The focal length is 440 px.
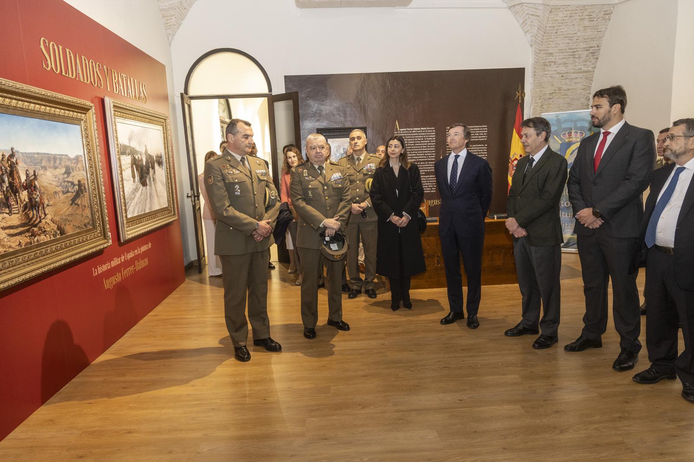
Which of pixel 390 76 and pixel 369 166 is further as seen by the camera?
pixel 390 76

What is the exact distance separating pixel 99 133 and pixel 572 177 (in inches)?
163

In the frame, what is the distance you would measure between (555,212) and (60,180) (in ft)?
12.8

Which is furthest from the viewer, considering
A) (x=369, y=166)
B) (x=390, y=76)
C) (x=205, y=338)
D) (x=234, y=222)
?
(x=390, y=76)

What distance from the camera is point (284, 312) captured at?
4.79 meters

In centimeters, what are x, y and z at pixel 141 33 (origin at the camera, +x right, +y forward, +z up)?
(-255, 546, 245)

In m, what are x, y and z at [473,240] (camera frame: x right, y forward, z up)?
(1.18, 4.12, -0.09)

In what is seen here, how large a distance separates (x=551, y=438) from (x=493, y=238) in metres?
3.25

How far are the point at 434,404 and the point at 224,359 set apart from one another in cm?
179

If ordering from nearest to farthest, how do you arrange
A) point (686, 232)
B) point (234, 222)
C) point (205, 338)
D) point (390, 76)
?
point (686, 232) → point (234, 222) → point (205, 338) → point (390, 76)

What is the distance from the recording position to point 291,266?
644 cm

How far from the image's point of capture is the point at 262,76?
23.5 ft

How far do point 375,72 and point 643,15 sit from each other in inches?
158

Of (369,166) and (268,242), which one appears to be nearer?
(268,242)

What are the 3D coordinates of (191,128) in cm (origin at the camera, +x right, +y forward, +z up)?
(-239, 675, 156)

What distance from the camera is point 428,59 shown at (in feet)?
23.5

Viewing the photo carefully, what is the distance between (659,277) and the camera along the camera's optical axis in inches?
113

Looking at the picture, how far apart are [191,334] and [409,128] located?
4743 mm

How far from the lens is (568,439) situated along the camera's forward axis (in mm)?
2455

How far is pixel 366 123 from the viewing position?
7191 millimetres

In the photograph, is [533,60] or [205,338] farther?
[533,60]

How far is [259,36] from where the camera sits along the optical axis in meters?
6.88

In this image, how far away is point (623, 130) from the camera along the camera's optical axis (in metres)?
3.13
